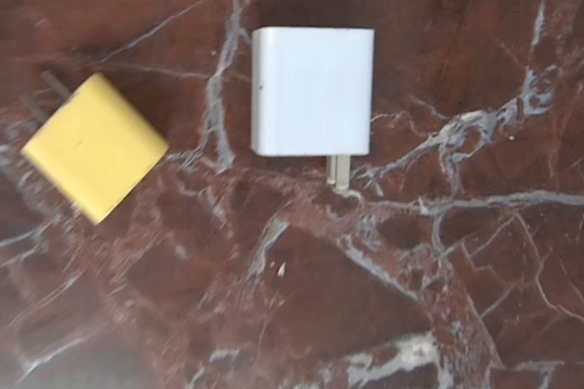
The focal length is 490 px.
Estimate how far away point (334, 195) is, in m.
0.241
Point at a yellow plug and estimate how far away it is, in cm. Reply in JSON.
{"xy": [93, 148], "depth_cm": 19.6}
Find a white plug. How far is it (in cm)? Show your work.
Pixel: (311, 92)
Endpoints: (251, 108), (371, 110)
Apparent size = √((371 − 251)² + (110 − 108)²) = 120 px
Actual size ≈ 5.2 cm
Distance = focal length × actual size / apparent size = 490 × 5.2 / 120 = 21.2 cm
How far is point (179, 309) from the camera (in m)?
0.237
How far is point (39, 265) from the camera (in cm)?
22.5
